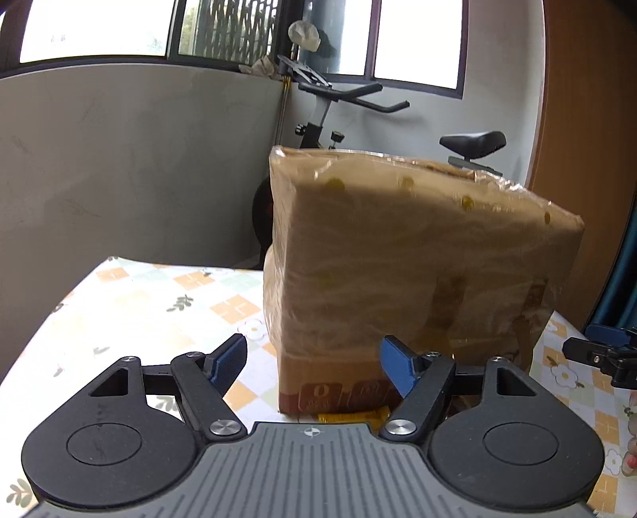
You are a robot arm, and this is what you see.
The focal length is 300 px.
Point x=167, y=71 and the checked tablecloth seen at x=131, y=303: which is further from the camera?
point x=167, y=71
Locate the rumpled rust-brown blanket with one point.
Not in view.
